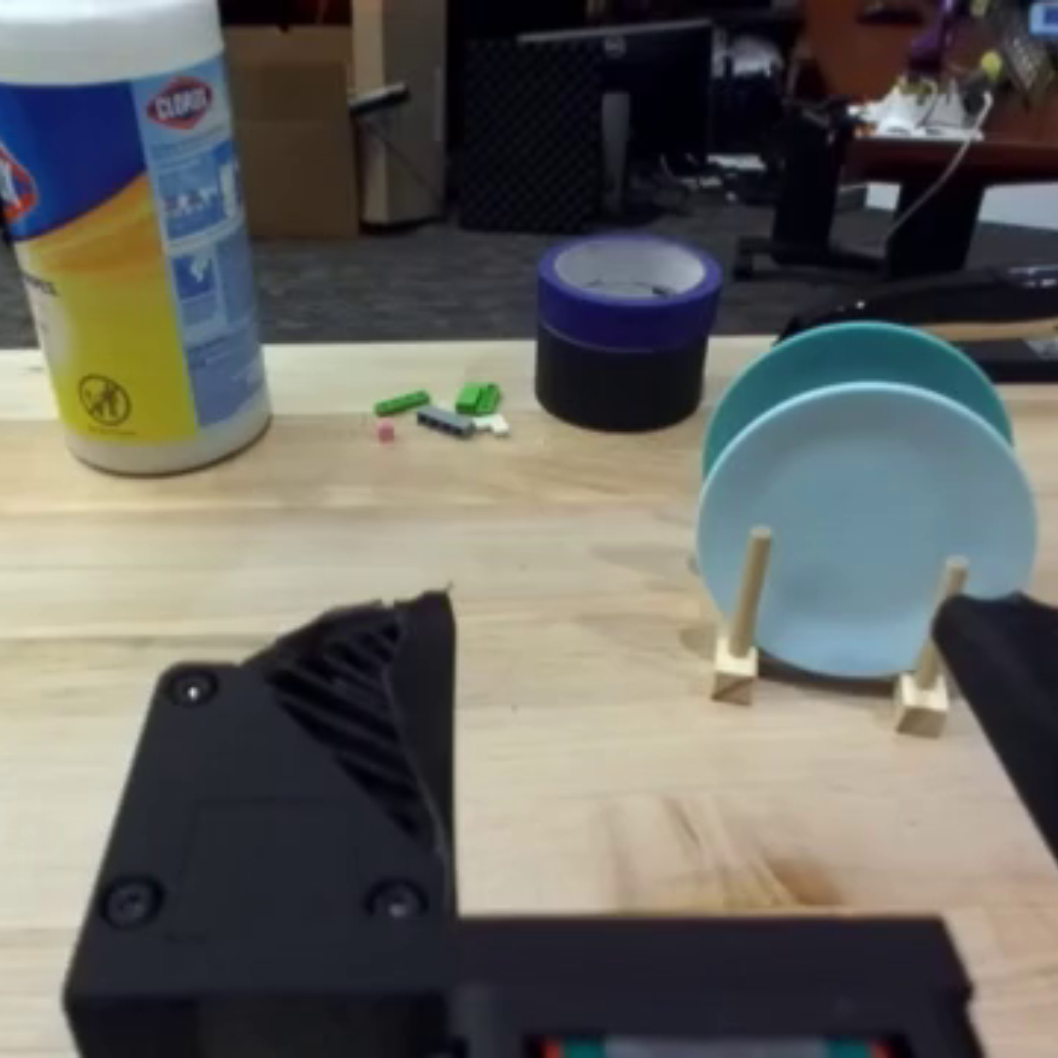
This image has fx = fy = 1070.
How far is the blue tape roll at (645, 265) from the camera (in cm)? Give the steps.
Real size ≈ 9.1 cm
Edges: (539, 293), (718, 293)
Apparent size = 718 − 539 = 179 px
Depth = focal length × real size ÷ apparent size = 1070 × 9.1 ÷ 179 = 54.4 cm
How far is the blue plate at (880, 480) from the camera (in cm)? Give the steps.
Real size ≈ 9.5 cm
Edges: (766, 589), (992, 431)
Apparent size = √((992 − 766)² + (589 − 431)²) = 276 px
Depth = focal length × real size ÷ apparent size = 1070 × 9.5 ÷ 276 = 36.8 cm
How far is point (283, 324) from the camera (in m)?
2.728
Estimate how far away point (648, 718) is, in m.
0.405
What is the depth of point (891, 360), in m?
0.399
